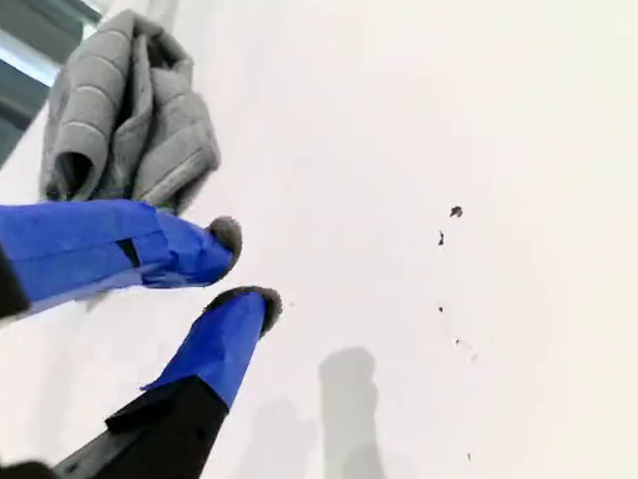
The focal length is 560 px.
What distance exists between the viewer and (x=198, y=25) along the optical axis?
1.346 ft

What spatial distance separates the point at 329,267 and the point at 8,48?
9.579 feet

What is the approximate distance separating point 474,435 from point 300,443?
0.055 metres

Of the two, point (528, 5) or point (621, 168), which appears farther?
point (528, 5)

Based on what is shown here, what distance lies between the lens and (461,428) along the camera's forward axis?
13.0cm

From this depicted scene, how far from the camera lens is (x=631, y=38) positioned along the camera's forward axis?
14.3 centimetres

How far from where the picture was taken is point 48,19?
2687mm

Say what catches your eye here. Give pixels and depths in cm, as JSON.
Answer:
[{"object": "towel", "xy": [128, 117], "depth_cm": 32.4}]

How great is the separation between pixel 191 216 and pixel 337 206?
4.18 inches

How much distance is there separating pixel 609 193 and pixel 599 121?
0.82 inches

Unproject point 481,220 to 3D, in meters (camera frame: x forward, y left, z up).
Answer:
(0.151, -0.043, 0.005)

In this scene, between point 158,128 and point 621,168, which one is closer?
point 621,168

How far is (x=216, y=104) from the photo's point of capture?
32.0 centimetres

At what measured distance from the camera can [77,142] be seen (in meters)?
0.292

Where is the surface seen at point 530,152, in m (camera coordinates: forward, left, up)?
(0.149, -0.055, 0.023)

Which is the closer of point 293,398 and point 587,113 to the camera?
point 587,113

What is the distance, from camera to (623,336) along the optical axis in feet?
0.376

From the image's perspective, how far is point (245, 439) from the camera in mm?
180
